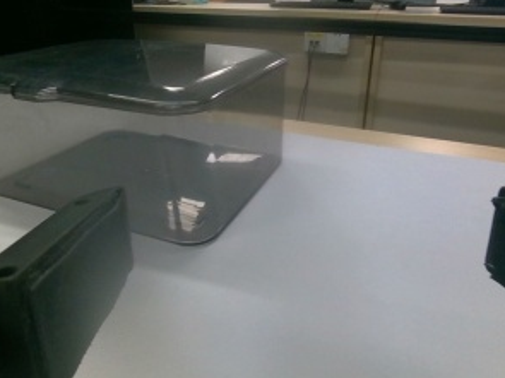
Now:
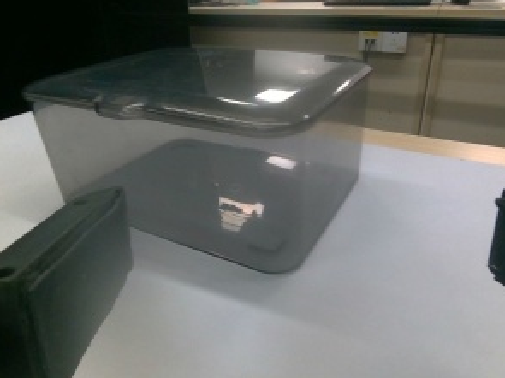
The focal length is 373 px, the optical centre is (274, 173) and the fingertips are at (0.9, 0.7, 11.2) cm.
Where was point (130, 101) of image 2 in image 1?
[46, 85]
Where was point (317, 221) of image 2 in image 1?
[234, 198]
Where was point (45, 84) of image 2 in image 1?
out of view
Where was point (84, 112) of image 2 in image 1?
[2, 97]
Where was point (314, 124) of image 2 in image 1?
[223, 104]
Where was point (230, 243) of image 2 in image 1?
[148, 220]
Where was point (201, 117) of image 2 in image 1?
[112, 98]
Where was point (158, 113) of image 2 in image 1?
[73, 96]
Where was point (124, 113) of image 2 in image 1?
[40, 96]
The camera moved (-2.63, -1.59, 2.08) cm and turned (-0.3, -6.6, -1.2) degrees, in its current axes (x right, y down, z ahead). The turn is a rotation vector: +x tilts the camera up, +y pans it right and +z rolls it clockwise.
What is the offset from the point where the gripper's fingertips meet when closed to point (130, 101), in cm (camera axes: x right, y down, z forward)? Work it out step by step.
Match in image 1: (46, 85)
Lens distortion: small
Corrected for the turn = (46, 85) rotated by (0.3, 6.6, 1.2) degrees = (103, 84)
Disparity in x = 103 - 130 = -27 px
Pixels from centre = 103 - 274 = -171 px
Depth = (focal length * move right - pixels from centre * move ahead) / disparity = (373 * (-2.63) - (-171) * 2.08) / (-27) = (-980.99 - (-355.68)) / (-27) = -625.31 / (-27) = 23.2 cm
Right of the camera = (x - centre x) * depth / focal length = (130 - 274) * 23.2 / 373 = -9.0 cm
Down from the camera = (y - centre y) * depth / focal length = (101 - 173) * 23.2 / 373 = -4.5 cm
From the fingertips = (right, down, depth) - fingertips = (-9.0, -4.5, 23.2) - (0.9, 0.7, 11.2) = (-9.9, -5.2, 12.0) cm
Would closing now pinch that exact spot? no
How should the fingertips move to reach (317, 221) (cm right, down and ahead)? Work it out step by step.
Match in image 1: (234, 198)
Lens distortion: small
Corrected for the turn = (234, 198) rotated by (0.3, 6.6, 1.2) degrees = (277, 196)
Disparity in x = 277 - 317 = -40 px
Pixels from centre = 277 - 274 = 3 px
Depth = (focal length * move right - pixels from centre * move ahead) / disparity = (373 * (-2.63) - 3 * 2.08) / (-40) = (-980.99 - 6.24) / (-40) = -987.23 / (-40) = 24.7 cm
Right of the camera = (x - centre x) * depth / focal length = (317 - 274) * 24.7 / 373 = 2.8 cm
Down from the camera = (y - centre y) * depth / focal length = (221 - 173) * 24.7 / 373 = 3.2 cm
From the fingertips = (right, down, depth) - fingertips = (2.8, 3.2, 24.7) - (0.9, 0.7, 11.2) = (1.9, 2.5, 13.5) cm
Would closing now pinch that exact spot? no
